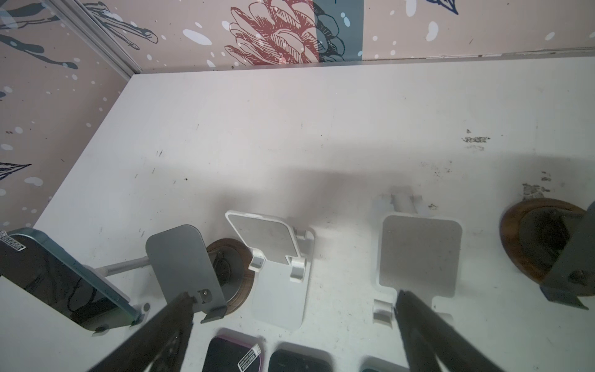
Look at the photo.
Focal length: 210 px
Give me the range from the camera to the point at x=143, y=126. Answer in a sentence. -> Looking through the camera, the point at x=143, y=126 is about 47 centimeters away.
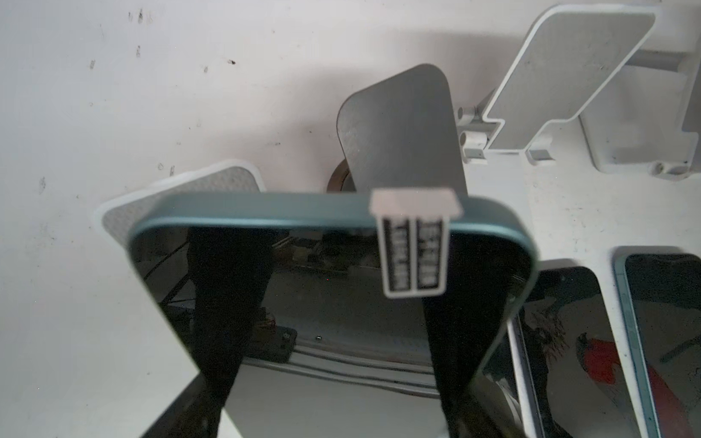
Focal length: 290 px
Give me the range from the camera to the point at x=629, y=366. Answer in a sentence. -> Looking through the camera, the point at x=629, y=366 is about 24 centimeters away.
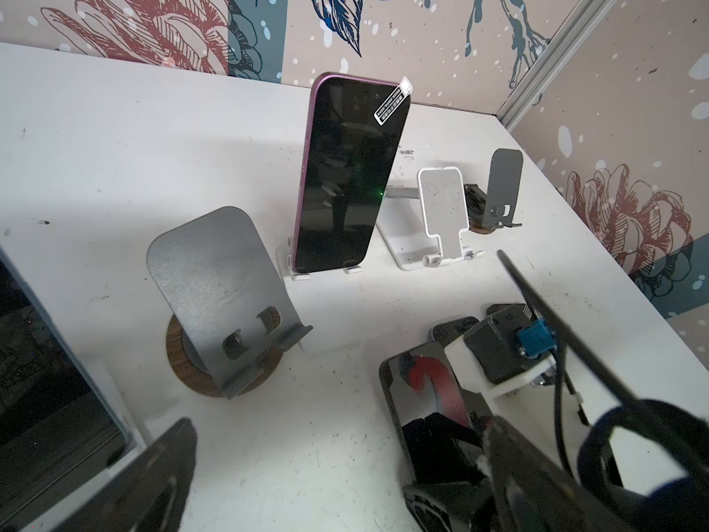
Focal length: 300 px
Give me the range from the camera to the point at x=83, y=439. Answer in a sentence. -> Looking through the camera, the point at x=83, y=439 is about 14 centimeters away.
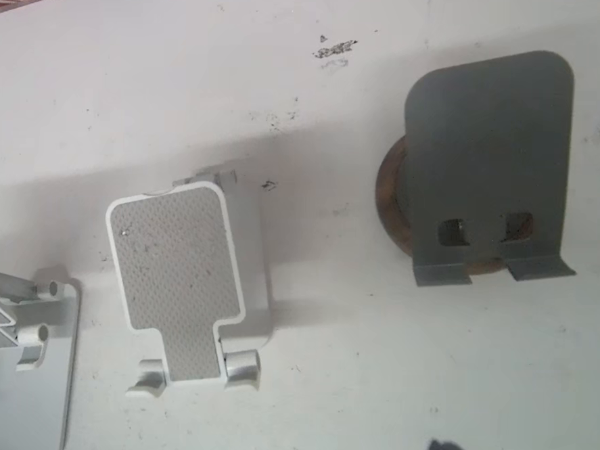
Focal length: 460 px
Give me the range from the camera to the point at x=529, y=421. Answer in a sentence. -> Looking through the camera, the point at x=529, y=421 is about 25 centimeters away.
